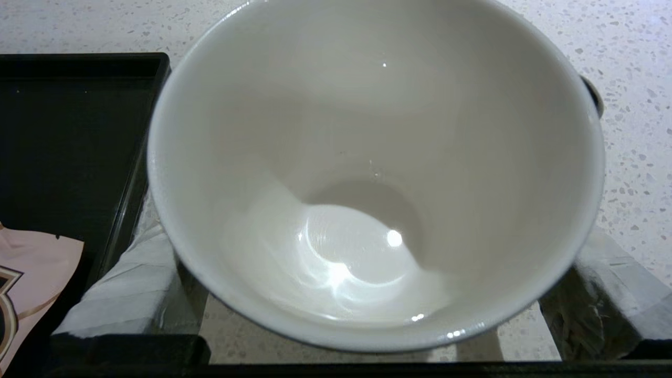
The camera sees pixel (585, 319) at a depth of seven centimetres.
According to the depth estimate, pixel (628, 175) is sixteen centimetres from the camera.
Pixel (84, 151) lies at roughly eighteen centimetres from the camera.
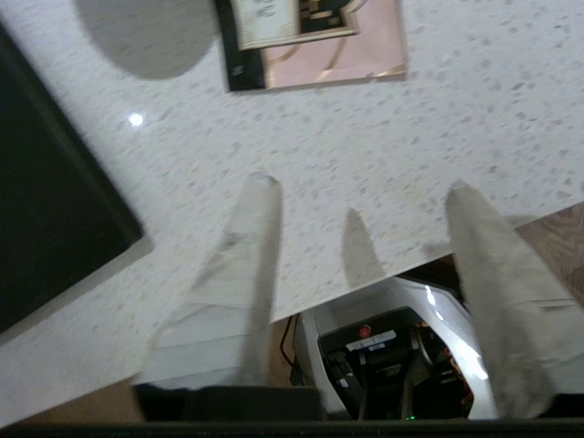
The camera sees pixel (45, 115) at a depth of twenty-four centimetres.
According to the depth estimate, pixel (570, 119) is fifteen centimetres from the camera.
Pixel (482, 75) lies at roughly sixteen centimetres from the camera.
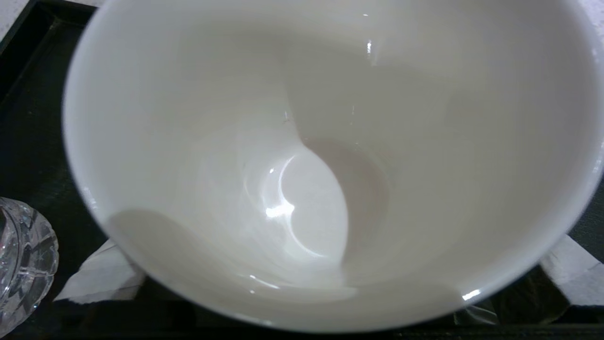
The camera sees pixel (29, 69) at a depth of seventeen centimetres.
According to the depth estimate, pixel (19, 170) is fifteen centimetres from the camera.
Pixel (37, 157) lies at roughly sixteen centimetres from the camera.
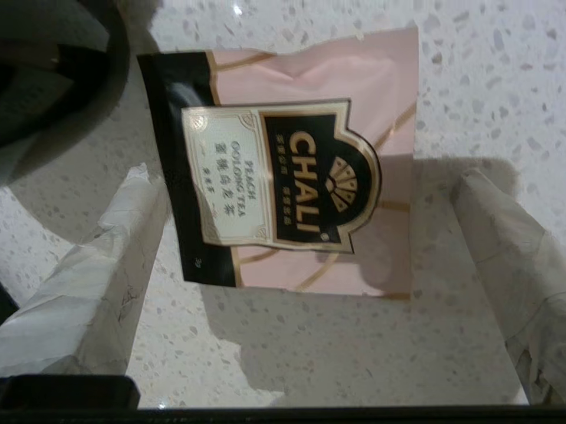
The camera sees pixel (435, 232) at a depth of thirteen centimetres.
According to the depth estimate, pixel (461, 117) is twelve centimetres from the camera.
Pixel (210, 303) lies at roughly sixteen centimetres from the camera.
